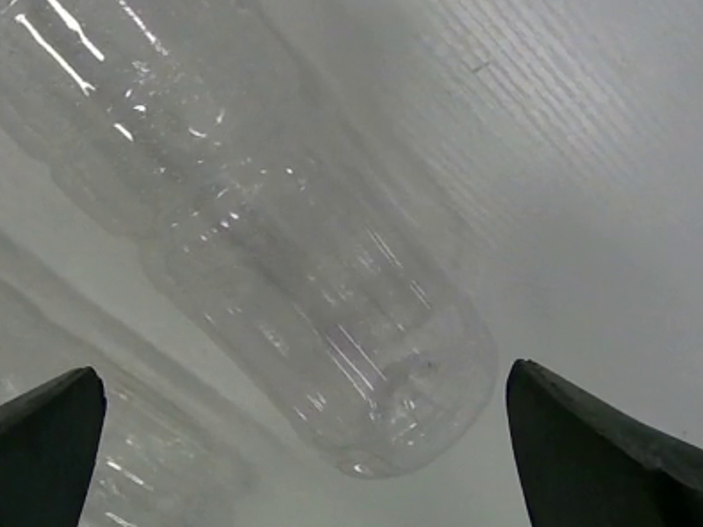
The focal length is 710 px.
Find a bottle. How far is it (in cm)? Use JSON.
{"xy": [100, 31], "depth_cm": 19.2}
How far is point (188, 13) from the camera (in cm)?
19.0
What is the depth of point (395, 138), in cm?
20.7
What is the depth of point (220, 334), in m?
0.24
